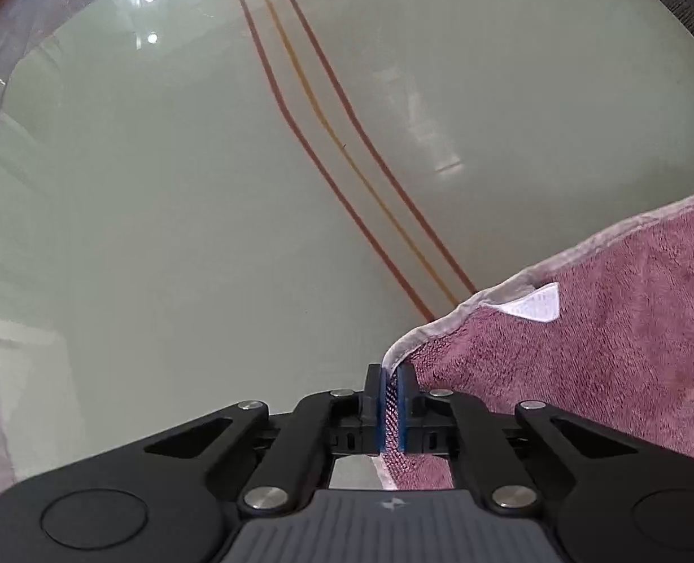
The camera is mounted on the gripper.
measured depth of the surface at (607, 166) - 0.338 m
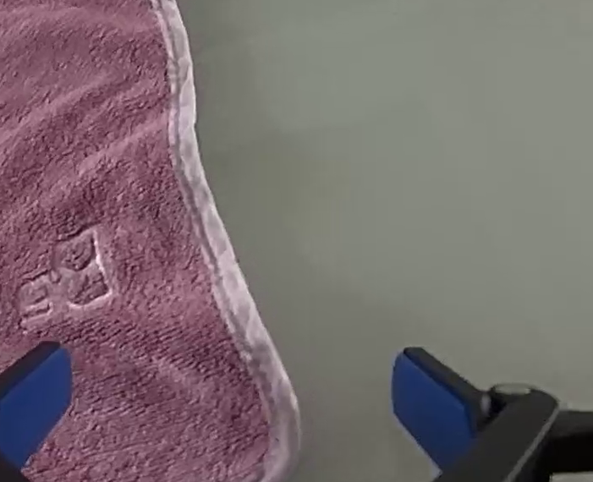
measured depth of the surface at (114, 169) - 0.195 m
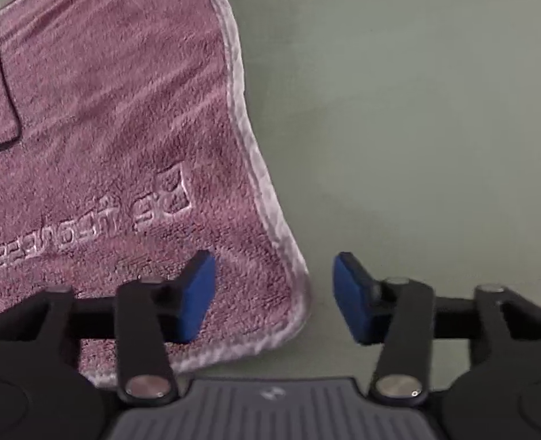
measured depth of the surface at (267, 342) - 0.165 m
